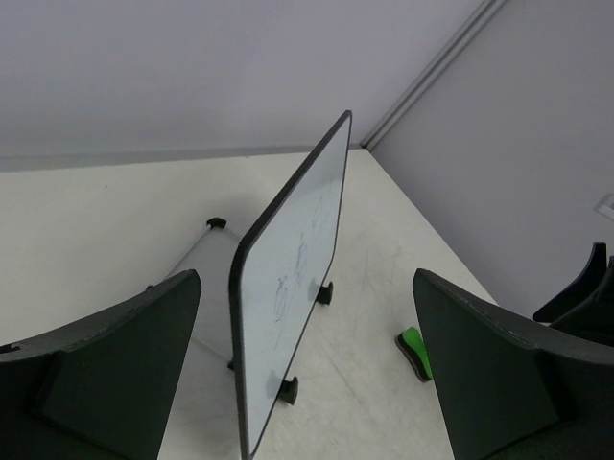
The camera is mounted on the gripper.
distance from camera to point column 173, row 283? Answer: Somewhere near 12.4 cm.
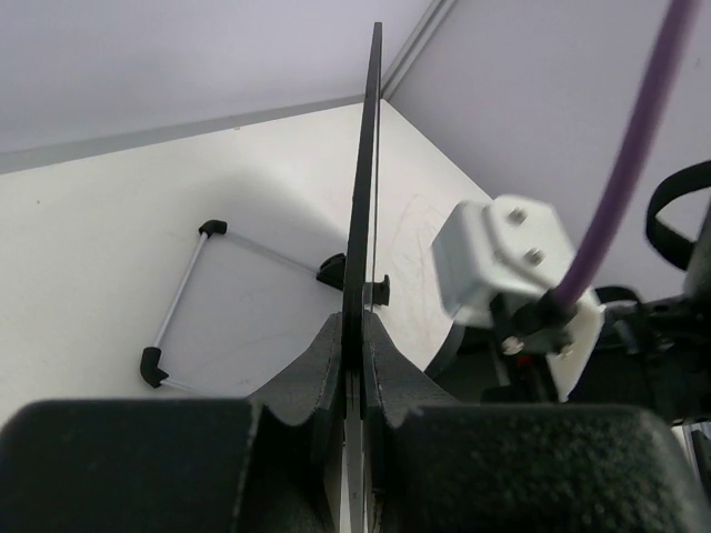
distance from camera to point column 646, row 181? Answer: Somewhere near 71.1 cm.
